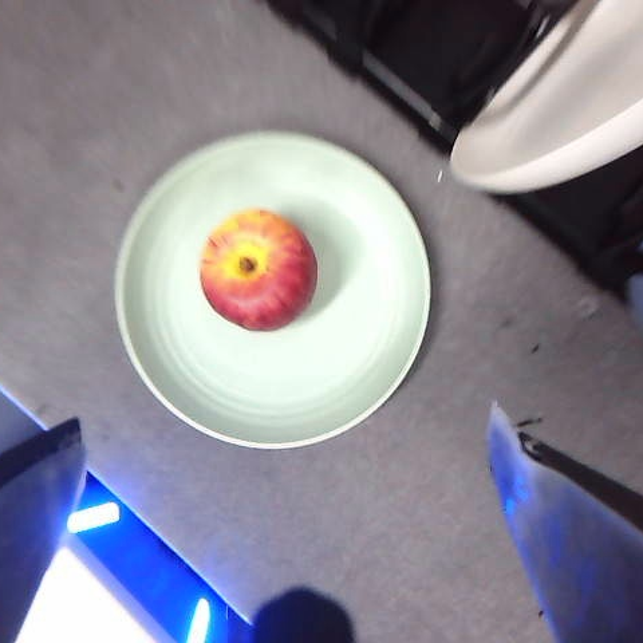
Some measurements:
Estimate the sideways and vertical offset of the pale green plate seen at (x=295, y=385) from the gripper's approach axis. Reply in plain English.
Move 0.1 inches right and 4.4 inches down.
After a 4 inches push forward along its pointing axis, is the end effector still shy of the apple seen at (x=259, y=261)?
Yes.
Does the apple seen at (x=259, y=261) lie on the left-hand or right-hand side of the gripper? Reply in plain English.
Looks like left.
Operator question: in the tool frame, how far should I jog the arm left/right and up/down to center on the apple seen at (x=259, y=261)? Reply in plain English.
Shift 0.7 inches left and 0.8 inches down.
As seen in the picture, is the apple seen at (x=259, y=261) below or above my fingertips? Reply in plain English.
In the picture, the apple seen at (x=259, y=261) is above the fingertips.
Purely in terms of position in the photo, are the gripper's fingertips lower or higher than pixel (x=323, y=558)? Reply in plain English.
In the photo, the gripper's fingertips appear higher than pixel (x=323, y=558).
